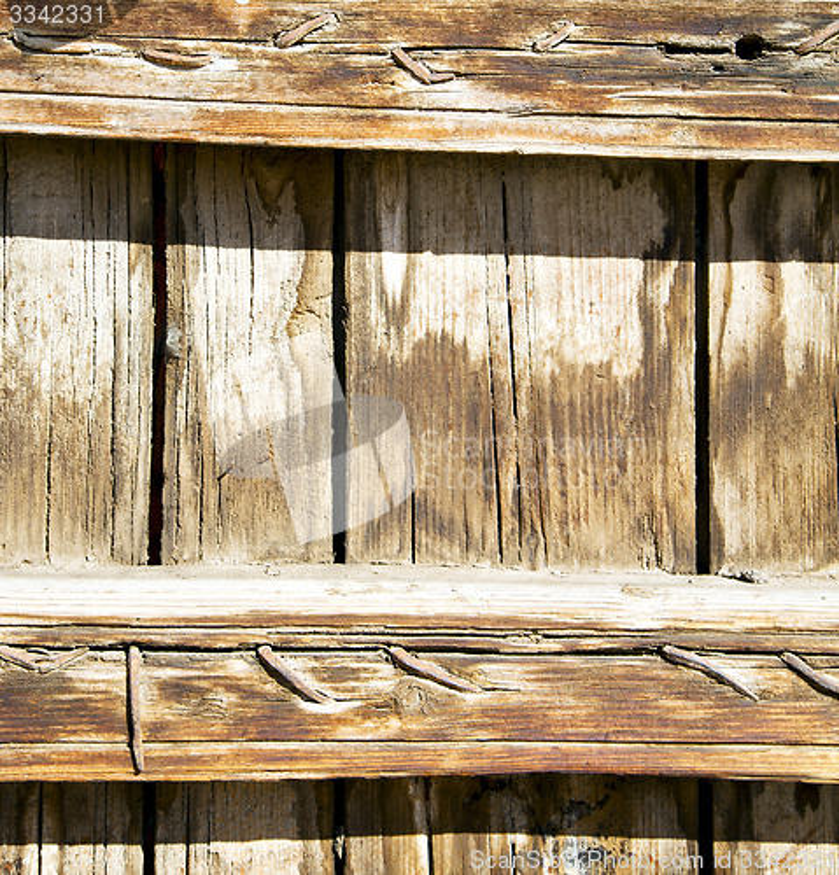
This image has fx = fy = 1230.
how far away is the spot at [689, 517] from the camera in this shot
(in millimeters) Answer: 549 millimeters
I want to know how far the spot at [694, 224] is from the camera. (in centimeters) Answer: 54.9 centimeters
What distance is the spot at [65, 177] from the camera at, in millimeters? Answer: 533 millimeters
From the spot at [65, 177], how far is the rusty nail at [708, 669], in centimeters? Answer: 34.5 centimeters
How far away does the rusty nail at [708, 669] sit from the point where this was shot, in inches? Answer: 20.1 inches
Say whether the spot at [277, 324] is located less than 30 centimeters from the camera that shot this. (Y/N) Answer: N
